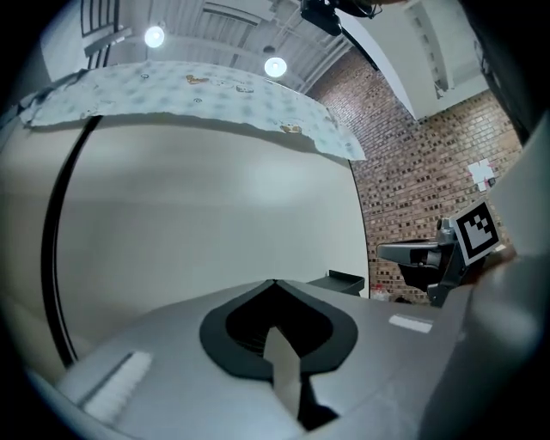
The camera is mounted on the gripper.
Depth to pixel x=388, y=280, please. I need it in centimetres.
Approximately 218.3 cm
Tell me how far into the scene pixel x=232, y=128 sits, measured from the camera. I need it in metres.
Approximately 0.263 m
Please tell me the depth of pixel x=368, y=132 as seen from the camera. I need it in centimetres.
Approximately 199.1 cm
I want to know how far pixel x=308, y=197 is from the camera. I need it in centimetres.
Approximately 31.5 cm
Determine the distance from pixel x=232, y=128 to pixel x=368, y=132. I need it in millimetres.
Approximately 3033 mm
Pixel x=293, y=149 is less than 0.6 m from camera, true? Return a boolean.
True
